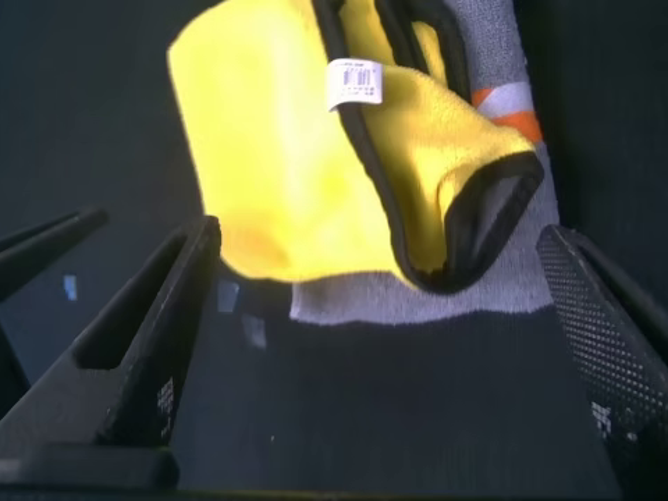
The estimated depth of the point at (365, 473) from the camera is 34.7 cm.
Between the point at (36, 311) and the point at (317, 265), the more distant from the lens is the point at (36, 311).
The distance of the point at (191, 99) from the point at (36, 311) is about 38.2 cm.
Measured from the camera, the closer of the point at (348, 248) and the point at (31, 348) is the point at (348, 248).
From where the picture was taken, the point at (32, 251) is about 23.5 cm away.
